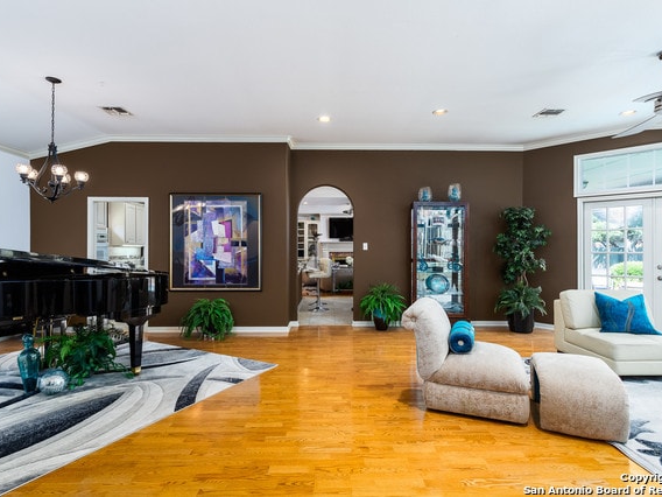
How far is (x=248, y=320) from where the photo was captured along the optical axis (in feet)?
16.5

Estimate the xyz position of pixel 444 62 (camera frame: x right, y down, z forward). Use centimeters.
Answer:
(98, -160, 294)

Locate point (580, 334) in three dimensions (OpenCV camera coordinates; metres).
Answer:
(2.52, 0.86, 3.42)

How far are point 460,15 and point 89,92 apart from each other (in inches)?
140

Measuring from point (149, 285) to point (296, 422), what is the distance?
1.89 meters

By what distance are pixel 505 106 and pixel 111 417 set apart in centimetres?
473

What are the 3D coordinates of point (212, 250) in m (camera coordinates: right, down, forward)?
(-1.72, 0.02, 5.04)

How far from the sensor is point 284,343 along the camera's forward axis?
447 cm

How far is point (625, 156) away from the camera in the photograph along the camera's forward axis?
4.59 meters

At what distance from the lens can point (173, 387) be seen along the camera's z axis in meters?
3.02

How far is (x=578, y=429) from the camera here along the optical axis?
2.16 meters

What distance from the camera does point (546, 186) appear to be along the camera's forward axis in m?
5.18

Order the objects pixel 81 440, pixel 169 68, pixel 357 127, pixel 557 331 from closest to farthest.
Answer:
pixel 81 440, pixel 169 68, pixel 557 331, pixel 357 127

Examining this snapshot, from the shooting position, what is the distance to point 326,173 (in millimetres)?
5439

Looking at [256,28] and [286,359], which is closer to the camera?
[256,28]

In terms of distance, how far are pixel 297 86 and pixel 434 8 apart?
60.4 inches

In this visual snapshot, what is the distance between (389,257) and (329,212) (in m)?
6.05

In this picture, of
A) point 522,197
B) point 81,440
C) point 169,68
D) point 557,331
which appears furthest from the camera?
point 522,197

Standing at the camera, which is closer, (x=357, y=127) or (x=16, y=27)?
(x=16, y=27)

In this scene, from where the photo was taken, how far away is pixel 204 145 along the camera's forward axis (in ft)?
16.6

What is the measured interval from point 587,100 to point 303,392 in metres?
4.22

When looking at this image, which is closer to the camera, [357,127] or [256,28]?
[256,28]

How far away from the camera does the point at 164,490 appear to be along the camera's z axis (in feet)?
5.74
